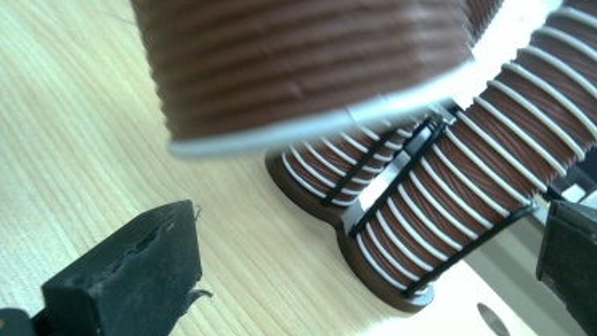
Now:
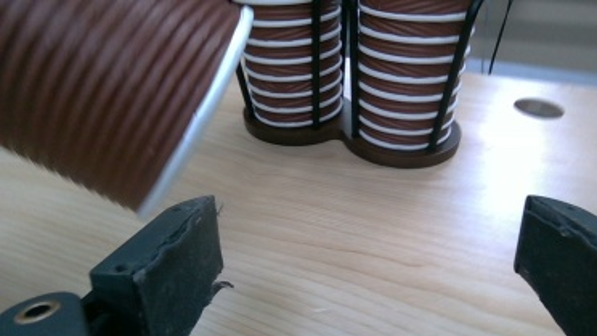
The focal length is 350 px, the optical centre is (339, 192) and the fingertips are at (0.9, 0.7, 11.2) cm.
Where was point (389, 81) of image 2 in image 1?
[415, 214]
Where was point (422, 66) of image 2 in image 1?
[450, 225]
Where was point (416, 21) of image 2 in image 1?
[470, 189]
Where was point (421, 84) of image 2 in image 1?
[438, 237]
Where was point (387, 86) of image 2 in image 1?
[411, 217]
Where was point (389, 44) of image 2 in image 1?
[437, 188]
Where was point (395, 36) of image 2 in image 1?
[447, 187]
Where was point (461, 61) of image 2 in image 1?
[480, 245]
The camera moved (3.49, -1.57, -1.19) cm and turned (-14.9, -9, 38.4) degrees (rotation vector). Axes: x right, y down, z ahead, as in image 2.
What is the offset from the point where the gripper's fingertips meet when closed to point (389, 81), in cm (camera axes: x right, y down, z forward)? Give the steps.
In image 1: (415, 214)
Lens distortion: small
Without the rotation = (415, 214) rotated by (14.9, 9, -38.4) degrees = (441, 51)
Disparity in x = 441 − 389 = 52 px
Pixels from centre = 441 − 339 = 102 px
Depth = (focal length × move right − pixels from centre × move ahead) ÷ disparity = (350 × 3.49 − 102 × (-1.19)) ÷ 52 = (1221.5 − (-121.38)) ÷ 52 = 1342.88 ÷ 52 = 25.8 cm
Right of the camera = (x − centre x) × depth ÷ focal length = (389 − 339) × 25.8 ÷ 350 = 3.7 cm
Down from the camera = (y − centre y) × depth ÷ focal length = (81 − 192) × 25.8 ÷ 350 = -8.2 cm
From the fingertips = (right, down, depth) − fingertips = (3.7, -8.2, 25.8) − (0.9, 0.7, 11.2) = (2.8, -8.9, 14.6) cm
Would closing now pinch that exact spot? no
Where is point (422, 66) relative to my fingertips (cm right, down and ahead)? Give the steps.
In image 1: (450, 225)
Lens distortion: small
Without the rotation = (450, 225) rotated by (14.9, 9, -38.4) degrees = (481, 35)
Disparity in x = 481 − 422 = 59 px
Pixels from centre = 481 − 339 = 142 px
Depth = (focal length × move right − pixels from centre × move ahead) ÷ disparity = (350 × 3.49 − 142 × (-1.19)) ÷ 59 = (1221.5 − (-168.98)) ÷ 59 = 1390.48 ÷ 59 = 23.6 cm
Right of the camera = (x − centre x) × depth ÷ focal length = (422 − 339) × 23.6 ÷ 350 = 5.6 cm
Down from the camera = (y − centre y) × depth ÷ focal length = (66 − 192) × 23.6 ÷ 350 = -8.5 cm
From the fingertips = (right, down, depth) − fingertips = (5.6, -8.5, 23.6) − (0.9, 0.7, 11.2) = (4.7, -9.2, 12.4) cm
Would closing now pinch that exact spot? no
